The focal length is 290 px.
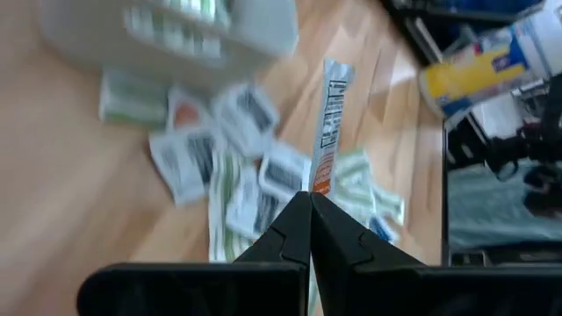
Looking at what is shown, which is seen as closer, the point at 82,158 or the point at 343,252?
the point at 343,252

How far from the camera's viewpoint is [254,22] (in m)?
0.228

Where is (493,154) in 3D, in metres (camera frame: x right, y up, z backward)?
(0.529, 0.019, -0.709)

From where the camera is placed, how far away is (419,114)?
52.1cm

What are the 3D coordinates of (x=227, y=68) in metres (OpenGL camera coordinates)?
(-0.036, 0.061, -0.184)

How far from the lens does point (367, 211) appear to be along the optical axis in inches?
12.31

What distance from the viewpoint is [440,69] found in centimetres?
53.6

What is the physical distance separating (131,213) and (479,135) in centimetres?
77.6

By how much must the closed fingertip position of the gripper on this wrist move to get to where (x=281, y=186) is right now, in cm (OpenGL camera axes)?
(-1.1, -0.2, -13.4)

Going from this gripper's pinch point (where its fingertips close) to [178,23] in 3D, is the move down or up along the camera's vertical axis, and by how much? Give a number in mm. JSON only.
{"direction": "up", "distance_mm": 89}

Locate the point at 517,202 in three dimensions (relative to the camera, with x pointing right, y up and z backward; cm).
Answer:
(153.5, -26.6, -184.0)

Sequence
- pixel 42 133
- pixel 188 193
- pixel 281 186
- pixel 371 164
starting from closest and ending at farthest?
1. pixel 42 133
2. pixel 188 193
3. pixel 281 186
4. pixel 371 164

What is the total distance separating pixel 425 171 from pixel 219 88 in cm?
38.3

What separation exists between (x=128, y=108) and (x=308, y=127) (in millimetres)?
172

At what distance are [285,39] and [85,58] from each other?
12.3cm

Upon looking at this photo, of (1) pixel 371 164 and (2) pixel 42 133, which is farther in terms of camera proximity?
(1) pixel 371 164

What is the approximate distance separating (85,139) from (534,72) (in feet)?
1.963

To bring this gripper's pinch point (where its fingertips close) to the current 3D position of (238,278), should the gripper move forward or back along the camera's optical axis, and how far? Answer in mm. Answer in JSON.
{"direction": "back", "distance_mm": 76}

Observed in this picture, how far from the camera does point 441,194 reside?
47.5 centimetres

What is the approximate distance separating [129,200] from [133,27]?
9.6 centimetres

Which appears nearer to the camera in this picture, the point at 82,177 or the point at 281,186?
the point at 82,177

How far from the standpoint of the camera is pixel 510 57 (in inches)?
17.75

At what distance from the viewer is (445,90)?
0.530 m

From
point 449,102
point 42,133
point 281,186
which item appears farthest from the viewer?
point 449,102

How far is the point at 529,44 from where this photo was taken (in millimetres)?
433

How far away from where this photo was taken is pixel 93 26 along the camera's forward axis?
0.470ft

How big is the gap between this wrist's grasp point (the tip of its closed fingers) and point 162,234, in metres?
0.109
